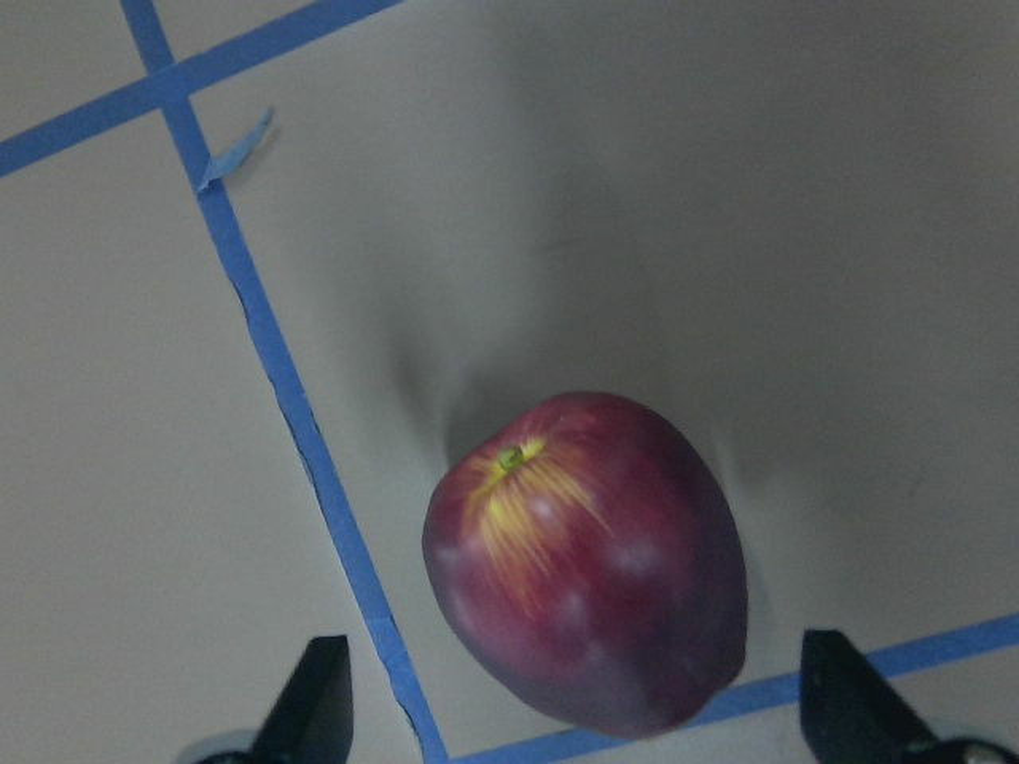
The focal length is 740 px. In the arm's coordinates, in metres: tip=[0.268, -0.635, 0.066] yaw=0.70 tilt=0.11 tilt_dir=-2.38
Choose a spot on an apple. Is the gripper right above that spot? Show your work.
Apple: pixel (593, 561)
Where the gripper would land: (571, 641)
Gap right in the picture ≈ 0.005 m
Gap up in the picture ≈ 0.018 m
Picture right, in the arm's axes = (cos(yaw), sin(yaw)) = (cos(0.70), sin(0.70)) = (0.765, 0.644)
Picture up, in the arm's axes = (-sin(yaw), cos(yaw)) = (-0.644, 0.765)
Move = gap right × picture right + gap up × picture up = 0.005 × (0.765, 0.644) + 0.018 × (-0.644, 0.765) = (-0.008, 0.017) m
New position = tip + move = (0.268, -0.635) + (-0.008, 0.017) = (0.260, -0.618) m
Length of the move = √((-0.008)² + 0.017²) = 0.019 m
Lined up (within 0.02 m)? 0.019 < 0.02, so yes
